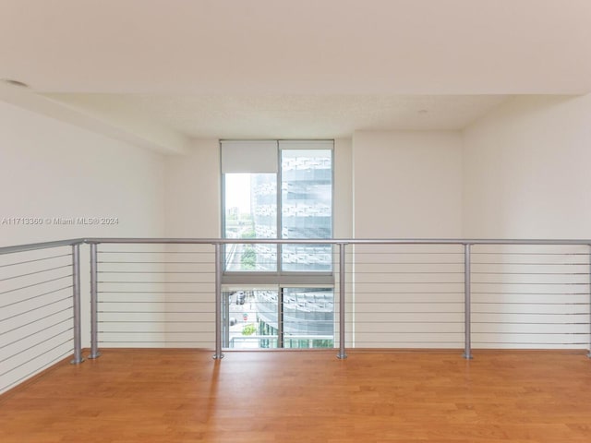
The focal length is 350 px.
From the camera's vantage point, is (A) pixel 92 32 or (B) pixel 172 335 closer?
(A) pixel 92 32

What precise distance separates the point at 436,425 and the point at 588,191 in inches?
70.4

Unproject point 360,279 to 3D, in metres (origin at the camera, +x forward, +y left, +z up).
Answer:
(4.39, -0.83, -0.73)

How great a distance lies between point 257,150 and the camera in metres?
4.99

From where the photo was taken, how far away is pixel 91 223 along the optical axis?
331cm

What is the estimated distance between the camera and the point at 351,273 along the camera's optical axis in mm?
4648

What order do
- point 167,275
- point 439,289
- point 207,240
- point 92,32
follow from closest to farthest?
1. point 92,32
2. point 207,240
3. point 439,289
4. point 167,275

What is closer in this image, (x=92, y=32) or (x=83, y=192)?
(x=92, y=32)

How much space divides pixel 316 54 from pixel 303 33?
208 millimetres

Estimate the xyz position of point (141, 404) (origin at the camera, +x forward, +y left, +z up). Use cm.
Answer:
(170, 75, -90)

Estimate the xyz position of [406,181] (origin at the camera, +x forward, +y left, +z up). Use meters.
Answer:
(4.41, -1.42, 0.51)

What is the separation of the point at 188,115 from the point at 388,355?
3115 millimetres

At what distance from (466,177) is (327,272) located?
2.25 metres

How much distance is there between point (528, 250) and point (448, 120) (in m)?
1.73

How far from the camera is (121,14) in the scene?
1393 millimetres

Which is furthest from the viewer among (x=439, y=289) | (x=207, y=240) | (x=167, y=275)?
(x=167, y=275)

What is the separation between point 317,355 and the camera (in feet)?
7.36

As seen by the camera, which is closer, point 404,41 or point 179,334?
point 404,41

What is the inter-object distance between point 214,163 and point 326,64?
11.2 ft

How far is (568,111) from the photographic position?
2.39 meters

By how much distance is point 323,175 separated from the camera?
5070mm

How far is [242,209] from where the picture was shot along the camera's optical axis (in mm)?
5168

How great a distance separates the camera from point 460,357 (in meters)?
2.20
